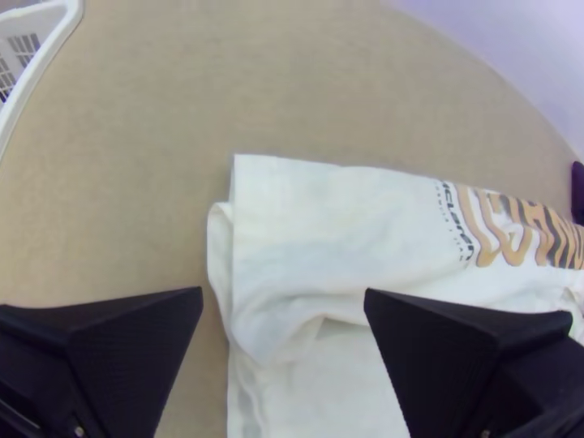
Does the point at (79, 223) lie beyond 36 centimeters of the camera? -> No.
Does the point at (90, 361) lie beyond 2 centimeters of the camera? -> Yes.
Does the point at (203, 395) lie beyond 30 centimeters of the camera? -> No.
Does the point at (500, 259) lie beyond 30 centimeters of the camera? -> No.
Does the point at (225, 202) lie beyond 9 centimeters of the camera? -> Yes.
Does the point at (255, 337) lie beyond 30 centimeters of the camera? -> No.
